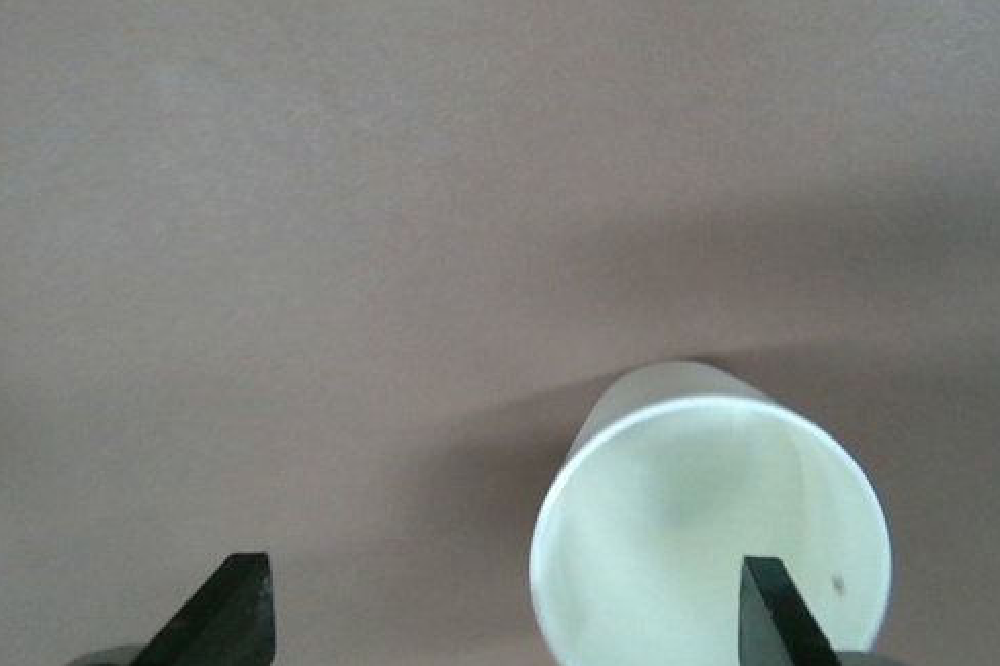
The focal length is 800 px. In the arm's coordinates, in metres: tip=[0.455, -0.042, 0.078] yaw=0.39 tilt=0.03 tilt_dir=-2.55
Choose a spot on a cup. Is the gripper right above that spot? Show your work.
Cup: at (687, 474)
Spot straight below the gripper: (531, 470)
Offset right in the picture ≈ 0.049 m
Offset up in the picture ≈ -0.001 m
Picture right, in the arm's axes = (cos(yaw), sin(yaw)) = (cos(0.39), sin(0.39)) = (0.925, 0.380)
Picture up, in the arm's axes = (-sin(yaw), cos(yaw)) = (-0.380, 0.925)
Move = offset right × picture right + offset up × picture up = 0.049 × (0.925, 0.380) + (-0.001) × (-0.380, 0.925) = (0.046, 0.018) m
Target = tip + move = (0.455, -0.042) + (0.046, 0.018) = (0.501, -0.024) m
Distance to move = √(0.046² + 0.018²) = 0.049 m
Lined up (within 0.02 m)? 0.049 ≥ 0.02, so no
